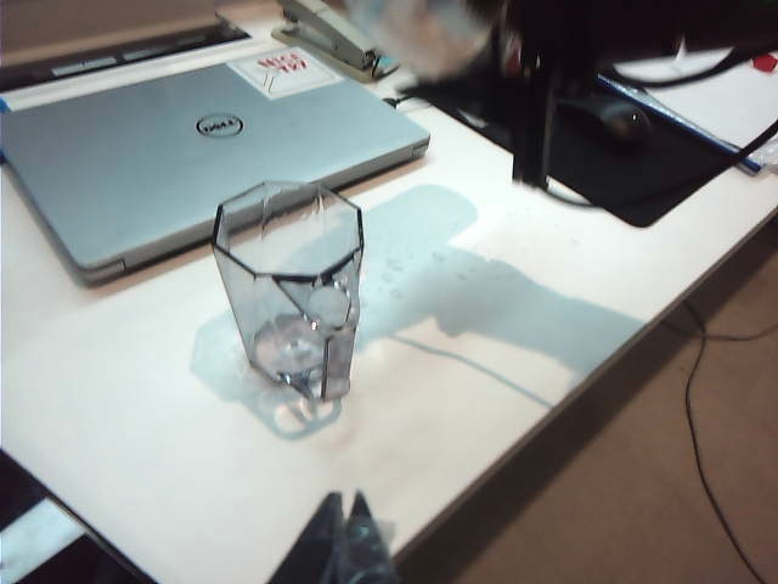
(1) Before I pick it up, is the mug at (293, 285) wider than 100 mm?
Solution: Nope
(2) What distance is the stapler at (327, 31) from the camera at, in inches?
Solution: 24.9 in
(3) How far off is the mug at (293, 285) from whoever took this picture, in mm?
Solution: 263 mm
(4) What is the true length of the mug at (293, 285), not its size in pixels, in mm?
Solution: 119 mm
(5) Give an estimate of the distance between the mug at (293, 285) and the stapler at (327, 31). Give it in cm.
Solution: 47.3 cm
